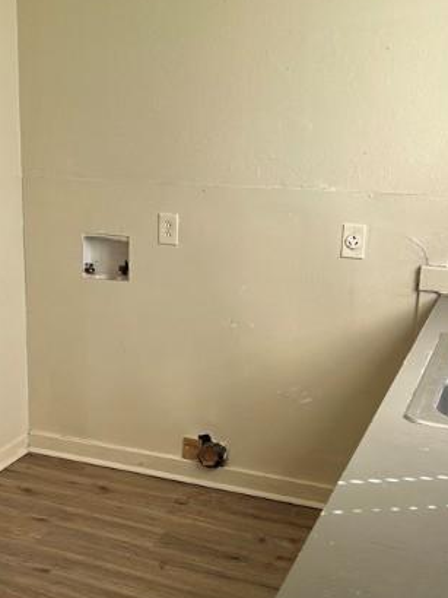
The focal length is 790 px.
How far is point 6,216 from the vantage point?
3.19 m

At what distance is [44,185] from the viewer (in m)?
3.23

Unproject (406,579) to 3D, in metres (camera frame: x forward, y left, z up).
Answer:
(1.11, -0.25, -0.38)

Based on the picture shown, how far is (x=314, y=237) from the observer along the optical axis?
290 centimetres

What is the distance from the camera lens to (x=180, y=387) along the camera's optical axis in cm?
321

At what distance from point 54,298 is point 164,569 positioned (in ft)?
4.12

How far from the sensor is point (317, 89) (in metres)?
2.80

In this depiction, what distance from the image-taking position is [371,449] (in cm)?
151

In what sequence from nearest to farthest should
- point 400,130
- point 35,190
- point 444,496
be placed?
point 444,496, point 400,130, point 35,190

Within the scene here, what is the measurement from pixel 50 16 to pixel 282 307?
1443mm

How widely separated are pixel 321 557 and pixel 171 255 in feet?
6.77

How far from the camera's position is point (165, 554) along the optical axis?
107 inches

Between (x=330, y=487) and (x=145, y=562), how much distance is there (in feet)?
2.63

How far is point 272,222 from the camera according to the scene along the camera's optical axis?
2.94 metres

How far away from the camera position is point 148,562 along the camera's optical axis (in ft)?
8.73

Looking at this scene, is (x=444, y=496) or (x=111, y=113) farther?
(x=111, y=113)

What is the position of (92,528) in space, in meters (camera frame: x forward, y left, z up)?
(2.85, 0.48, -0.84)

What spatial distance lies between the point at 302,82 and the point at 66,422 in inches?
67.9

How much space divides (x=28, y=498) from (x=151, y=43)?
1.81 metres

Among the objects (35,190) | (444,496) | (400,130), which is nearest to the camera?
(444,496)

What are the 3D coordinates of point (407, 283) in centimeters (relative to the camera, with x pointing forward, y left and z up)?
(282, -64, 5)

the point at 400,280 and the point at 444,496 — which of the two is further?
the point at 400,280

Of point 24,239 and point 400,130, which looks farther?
point 24,239
